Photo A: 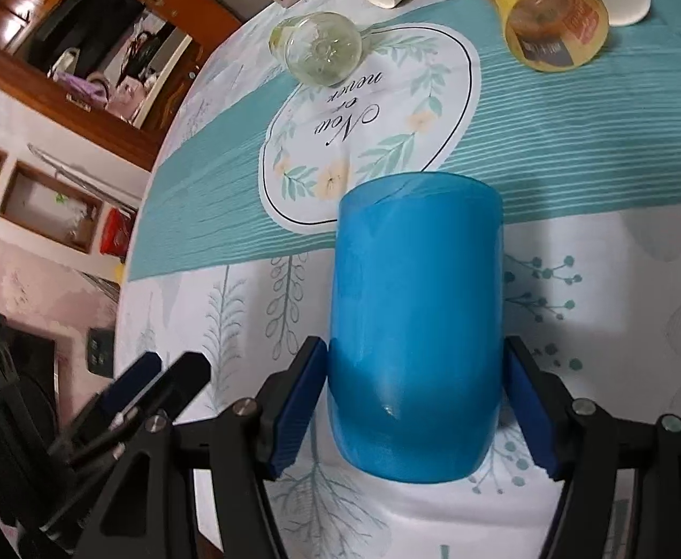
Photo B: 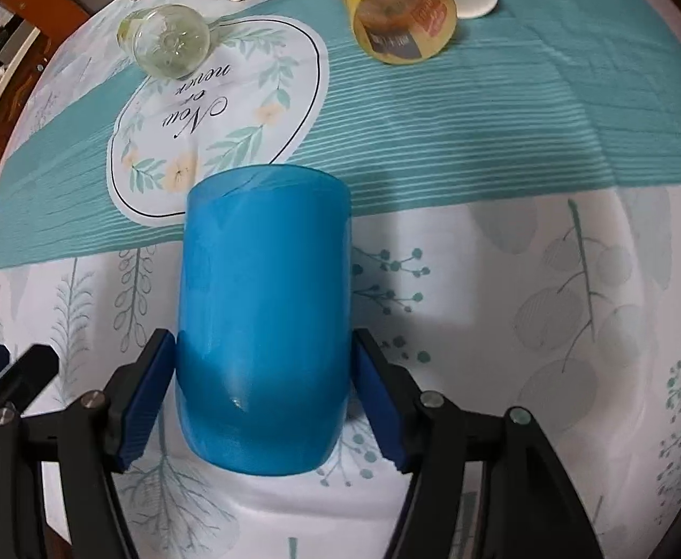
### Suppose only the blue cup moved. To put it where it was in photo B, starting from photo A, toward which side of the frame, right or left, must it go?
left

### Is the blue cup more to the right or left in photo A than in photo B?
right

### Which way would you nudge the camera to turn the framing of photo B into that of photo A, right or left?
left

